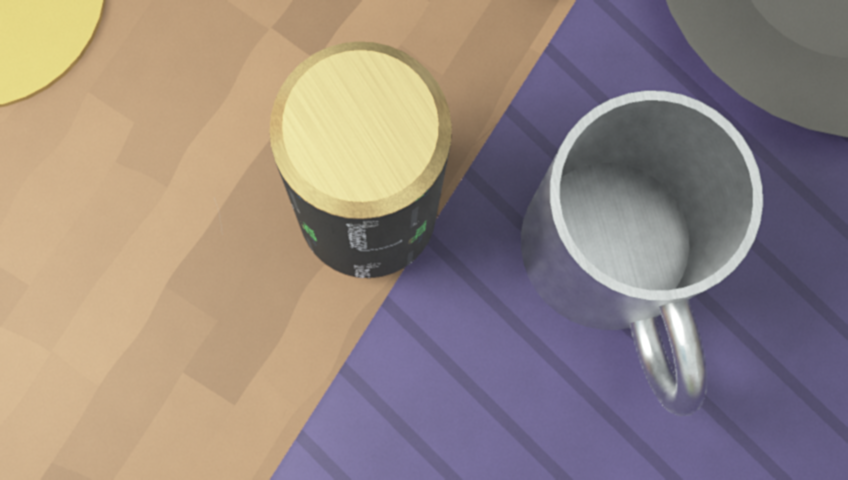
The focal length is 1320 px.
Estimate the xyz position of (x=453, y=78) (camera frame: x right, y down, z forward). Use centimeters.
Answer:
(1.2, -6.4, 52.2)

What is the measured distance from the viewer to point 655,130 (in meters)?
0.460

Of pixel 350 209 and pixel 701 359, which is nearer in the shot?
pixel 350 209

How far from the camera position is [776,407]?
504 mm

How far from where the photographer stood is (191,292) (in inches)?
19.87

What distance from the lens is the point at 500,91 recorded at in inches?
20.52

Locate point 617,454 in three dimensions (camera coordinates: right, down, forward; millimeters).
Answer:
(73, 81, 499)

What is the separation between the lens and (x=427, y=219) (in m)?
0.438

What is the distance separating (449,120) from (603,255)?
0.144 m

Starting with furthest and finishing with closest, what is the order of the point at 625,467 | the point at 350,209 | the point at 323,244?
the point at 625,467, the point at 323,244, the point at 350,209

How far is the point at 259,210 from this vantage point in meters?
0.511

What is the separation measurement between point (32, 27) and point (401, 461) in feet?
0.728

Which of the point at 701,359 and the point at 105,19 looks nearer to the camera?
the point at 701,359

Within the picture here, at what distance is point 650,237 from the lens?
510 millimetres

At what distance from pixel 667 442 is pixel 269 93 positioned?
0.205 m

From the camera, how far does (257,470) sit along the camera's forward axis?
0.494m

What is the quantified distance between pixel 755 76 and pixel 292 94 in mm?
212
